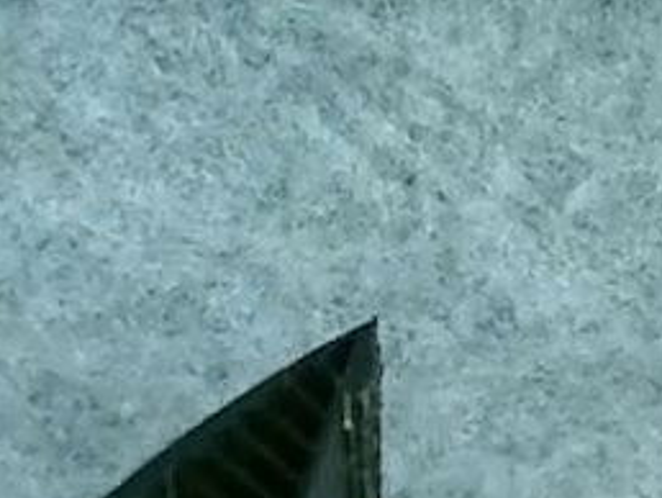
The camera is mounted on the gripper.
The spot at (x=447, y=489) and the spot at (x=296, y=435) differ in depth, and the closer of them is the spot at (x=296, y=435).
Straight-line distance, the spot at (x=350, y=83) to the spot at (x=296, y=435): 2 inches.
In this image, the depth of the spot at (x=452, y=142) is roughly 6 inches.
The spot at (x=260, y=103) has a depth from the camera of 6 inches.
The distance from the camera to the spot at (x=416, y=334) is 6 inches.
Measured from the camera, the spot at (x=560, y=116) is 6 inches away.
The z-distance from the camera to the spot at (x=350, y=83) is 6 inches.
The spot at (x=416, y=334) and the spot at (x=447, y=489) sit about 1 inch from each other.
